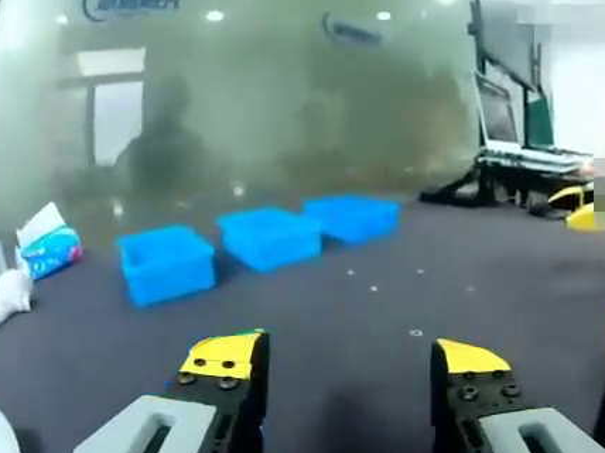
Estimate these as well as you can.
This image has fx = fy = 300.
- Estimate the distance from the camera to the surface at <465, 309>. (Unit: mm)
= 265
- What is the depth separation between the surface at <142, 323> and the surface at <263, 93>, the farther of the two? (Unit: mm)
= 388
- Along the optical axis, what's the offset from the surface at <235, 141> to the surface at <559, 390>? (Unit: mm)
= -535
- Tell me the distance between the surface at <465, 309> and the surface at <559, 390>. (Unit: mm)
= 140
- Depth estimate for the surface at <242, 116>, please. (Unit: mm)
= 660
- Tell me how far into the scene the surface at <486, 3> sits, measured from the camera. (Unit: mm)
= 536
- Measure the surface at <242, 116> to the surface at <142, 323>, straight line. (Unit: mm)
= 520
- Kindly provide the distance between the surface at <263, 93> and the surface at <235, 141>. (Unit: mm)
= 137
